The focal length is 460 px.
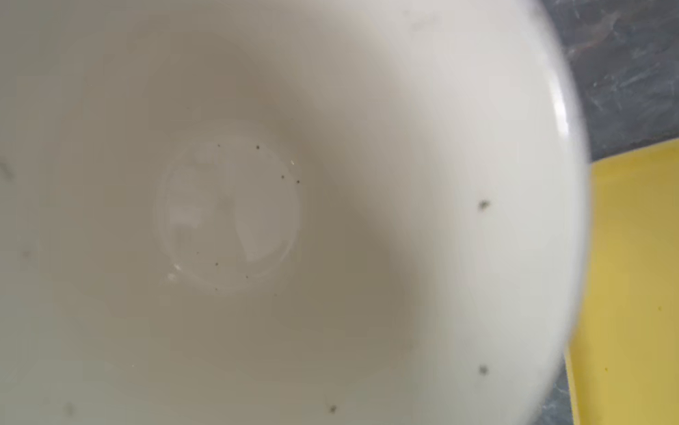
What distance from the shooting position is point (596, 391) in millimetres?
259

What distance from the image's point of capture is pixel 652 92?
0.311 m

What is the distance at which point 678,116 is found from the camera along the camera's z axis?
29.8 cm

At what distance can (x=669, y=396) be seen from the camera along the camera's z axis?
0.244 meters

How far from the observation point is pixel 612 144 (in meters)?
0.312

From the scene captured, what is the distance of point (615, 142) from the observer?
0.311 metres

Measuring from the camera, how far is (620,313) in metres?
0.268

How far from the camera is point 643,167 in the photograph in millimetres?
289
